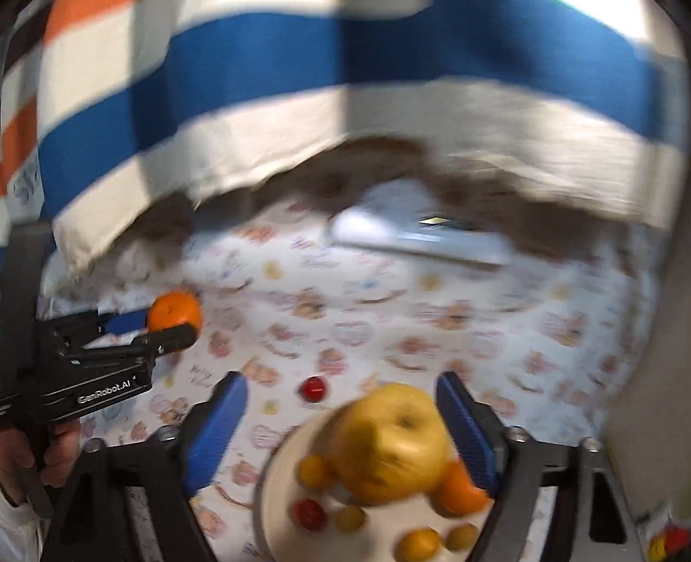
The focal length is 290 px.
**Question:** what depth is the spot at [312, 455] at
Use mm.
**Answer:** That's 204 mm.

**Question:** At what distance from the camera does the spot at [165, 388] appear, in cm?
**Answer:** The depth is 26.2 cm.

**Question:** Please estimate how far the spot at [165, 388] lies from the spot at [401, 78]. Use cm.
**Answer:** Around 38.0 cm, point to point.

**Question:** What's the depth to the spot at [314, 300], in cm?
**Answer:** I'd estimate 24.9 cm.

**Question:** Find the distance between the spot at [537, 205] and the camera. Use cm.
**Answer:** The spot at [537, 205] sits about 22.8 cm away.

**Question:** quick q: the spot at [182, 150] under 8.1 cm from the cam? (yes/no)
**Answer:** No.

